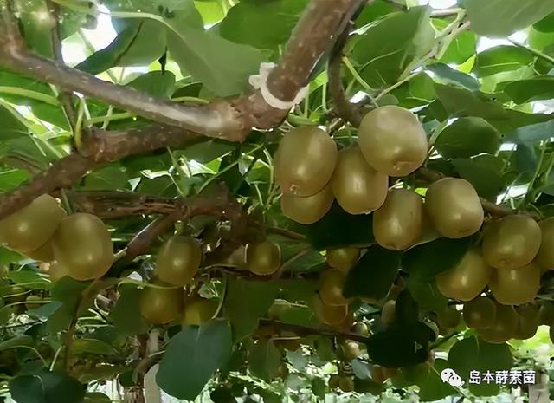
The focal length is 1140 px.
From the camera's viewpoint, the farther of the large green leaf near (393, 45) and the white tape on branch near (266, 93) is the large green leaf.
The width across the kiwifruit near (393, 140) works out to 0.058 m.
